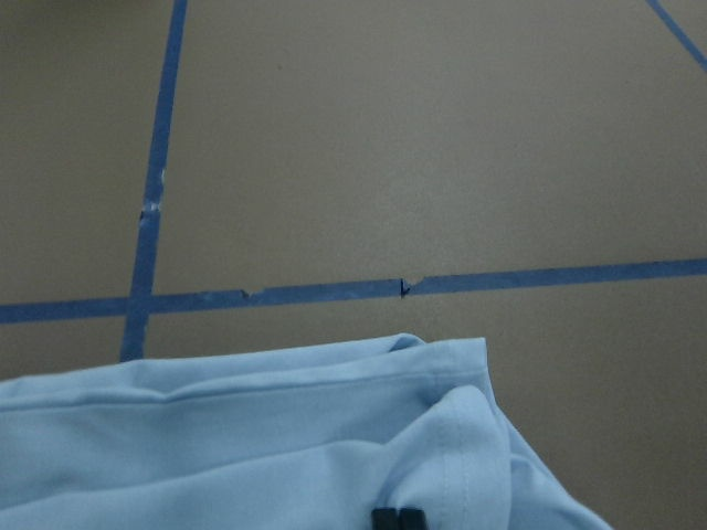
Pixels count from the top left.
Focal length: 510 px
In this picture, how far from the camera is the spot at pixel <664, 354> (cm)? 24.1 cm
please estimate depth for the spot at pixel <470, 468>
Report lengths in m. 0.175 m
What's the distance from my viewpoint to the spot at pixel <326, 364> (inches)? 8.4 in
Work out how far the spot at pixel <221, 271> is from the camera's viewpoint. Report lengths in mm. 253 mm
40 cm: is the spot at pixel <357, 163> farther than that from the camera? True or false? false
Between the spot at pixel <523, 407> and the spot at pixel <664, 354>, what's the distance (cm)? 7.9 cm
